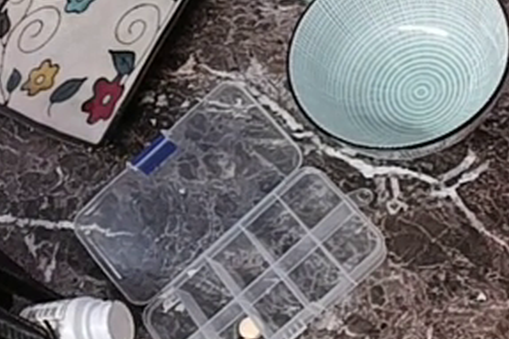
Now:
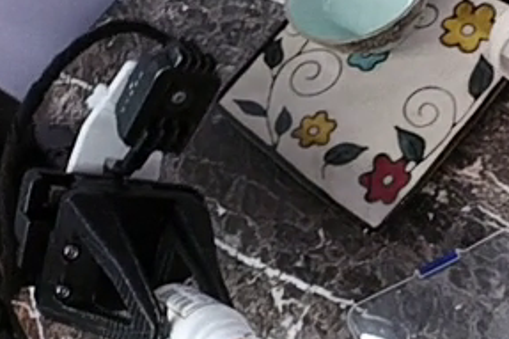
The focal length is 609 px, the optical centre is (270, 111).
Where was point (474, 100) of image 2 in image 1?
[175, 2]
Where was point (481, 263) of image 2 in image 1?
[207, 149]
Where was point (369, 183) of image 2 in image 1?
[91, 108]
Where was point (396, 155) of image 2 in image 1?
[112, 75]
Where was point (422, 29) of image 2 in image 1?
out of view
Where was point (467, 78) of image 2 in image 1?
out of view
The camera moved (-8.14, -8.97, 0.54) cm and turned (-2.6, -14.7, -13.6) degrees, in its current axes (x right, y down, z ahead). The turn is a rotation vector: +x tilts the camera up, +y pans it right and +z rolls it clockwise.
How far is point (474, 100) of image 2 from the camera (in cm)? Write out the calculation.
Match in image 1: (175, 2)
Lens distortion: too large to triangulate
Depth by eye ≈ 41.6 cm
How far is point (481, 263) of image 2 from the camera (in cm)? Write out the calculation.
Match in image 1: (207, 149)
Lens distortion: too large to triangulate
Depth by eye ≈ 36.8 cm
